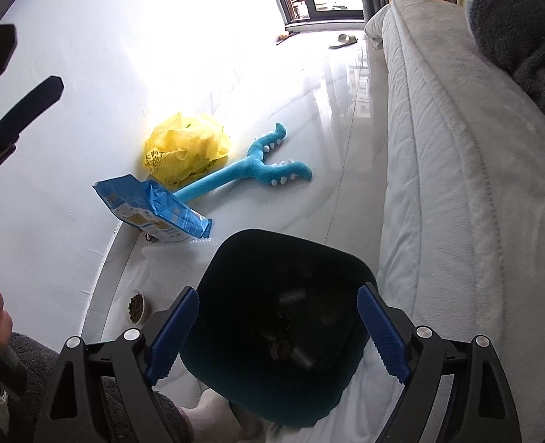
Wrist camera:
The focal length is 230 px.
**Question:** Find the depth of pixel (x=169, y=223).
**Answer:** About 53.7 cm

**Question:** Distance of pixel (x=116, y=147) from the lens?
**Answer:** About 65.6 cm

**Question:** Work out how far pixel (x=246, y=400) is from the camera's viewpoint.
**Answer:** About 21.9 cm

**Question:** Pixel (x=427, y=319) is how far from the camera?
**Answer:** About 10.3 cm

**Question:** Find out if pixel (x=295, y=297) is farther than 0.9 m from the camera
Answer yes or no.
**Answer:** No

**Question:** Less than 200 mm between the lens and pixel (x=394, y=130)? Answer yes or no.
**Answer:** No

